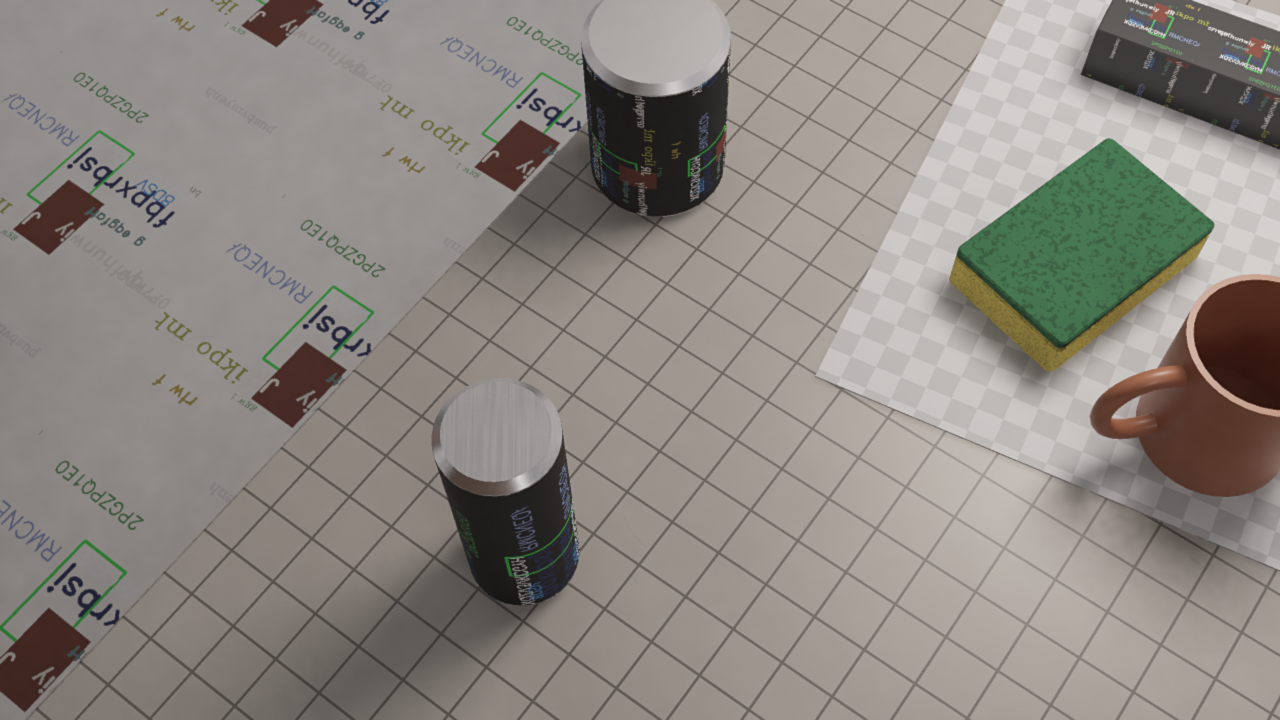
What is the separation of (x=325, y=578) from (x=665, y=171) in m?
0.267

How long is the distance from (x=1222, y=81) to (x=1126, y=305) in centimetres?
14.7

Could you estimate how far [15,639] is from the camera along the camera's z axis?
1.532m

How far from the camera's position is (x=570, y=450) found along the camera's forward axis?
2.430 feet

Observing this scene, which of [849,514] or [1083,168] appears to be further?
[1083,168]

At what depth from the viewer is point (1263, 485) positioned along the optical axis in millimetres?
720

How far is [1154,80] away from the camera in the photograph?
0.825 m

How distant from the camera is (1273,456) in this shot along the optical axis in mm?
683

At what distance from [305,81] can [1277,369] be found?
1425 millimetres

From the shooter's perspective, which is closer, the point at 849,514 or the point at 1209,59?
the point at 849,514

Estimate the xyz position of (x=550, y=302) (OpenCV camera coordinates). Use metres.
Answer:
(-0.047, -0.030, 0.784)

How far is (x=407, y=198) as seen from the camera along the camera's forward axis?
179.7cm

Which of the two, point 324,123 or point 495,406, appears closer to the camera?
point 495,406

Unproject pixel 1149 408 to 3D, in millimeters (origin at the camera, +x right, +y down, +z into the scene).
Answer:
(247, 23, 718)

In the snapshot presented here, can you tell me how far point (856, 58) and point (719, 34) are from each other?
0.159m

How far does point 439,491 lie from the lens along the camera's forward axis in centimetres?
73.1

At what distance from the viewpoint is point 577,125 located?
1.847 meters
